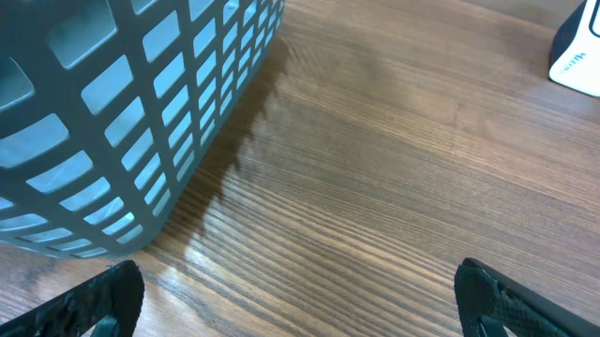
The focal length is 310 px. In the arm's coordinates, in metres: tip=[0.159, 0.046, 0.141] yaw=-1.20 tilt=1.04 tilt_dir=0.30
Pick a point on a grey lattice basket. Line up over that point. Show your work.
Grey lattice basket: pixel (126, 43)
Where the gripper would land: (272, 328)
Gap right in the image ≈ -0.069 m
Gap up in the image ≈ 0.081 m
Image right, in the arm's axes = (cos(yaw), sin(yaw)) = (cos(-1.20), sin(-1.20)) = (0.362, -0.932)
Image up, in the arm's axes = (-sin(yaw), cos(yaw)) = (0.932, 0.362)
Move = gap right × image right + gap up × image up = -0.069 × (0.362, -0.932) + 0.081 × (0.932, 0.362) = (0.051, 0.094) m
Goal = tip + move = (0.159, 0.046) + (0.051, 0.094) = (0.210, 0.140) m
Length of the move = √(0.051² + 0.094²) = 0.107 m
Lined up already (within 0.02 m)? 0.107 ≥ 0.02, so no
